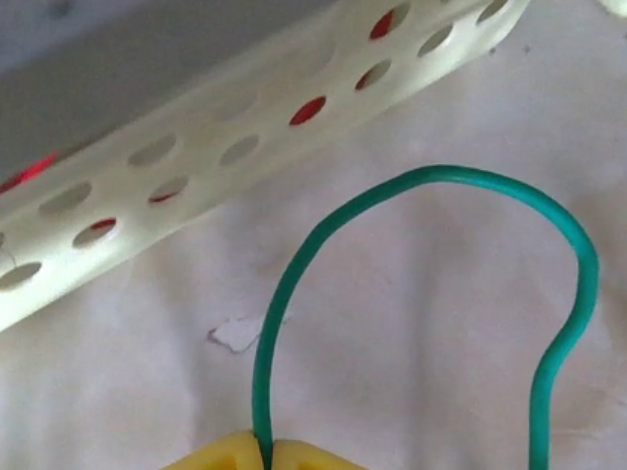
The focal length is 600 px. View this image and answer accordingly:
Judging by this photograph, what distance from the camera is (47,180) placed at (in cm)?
7.7

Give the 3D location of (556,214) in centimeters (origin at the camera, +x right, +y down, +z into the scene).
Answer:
(5.1, -0.4, 12.9)

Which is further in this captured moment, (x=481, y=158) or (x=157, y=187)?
(x=481, y=158)

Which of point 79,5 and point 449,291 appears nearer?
point 79,5

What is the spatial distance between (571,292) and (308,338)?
5.5cm

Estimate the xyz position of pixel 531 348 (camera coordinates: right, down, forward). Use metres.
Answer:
(0.043, 0.023, 0.120)

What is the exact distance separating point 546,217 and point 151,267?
0.276 feet

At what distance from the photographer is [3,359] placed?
0.114 m

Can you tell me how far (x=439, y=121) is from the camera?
0.137 m

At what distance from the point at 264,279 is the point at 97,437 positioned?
0.045 m

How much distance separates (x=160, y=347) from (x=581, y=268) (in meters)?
0.088

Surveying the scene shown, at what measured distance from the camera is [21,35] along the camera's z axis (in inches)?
1.66

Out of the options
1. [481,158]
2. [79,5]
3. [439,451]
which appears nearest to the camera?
[79,5]

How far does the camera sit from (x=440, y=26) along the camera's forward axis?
11.2cm

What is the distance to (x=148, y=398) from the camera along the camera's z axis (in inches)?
4.45

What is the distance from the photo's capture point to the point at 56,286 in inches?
4.30

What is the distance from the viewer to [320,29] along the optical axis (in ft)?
0.283

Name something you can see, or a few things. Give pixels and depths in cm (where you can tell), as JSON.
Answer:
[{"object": "basket", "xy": [244, 145], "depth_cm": 10.7}, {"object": "green cable", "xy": [440, 172]}, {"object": "table", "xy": [395, 341], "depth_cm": 11.9}]
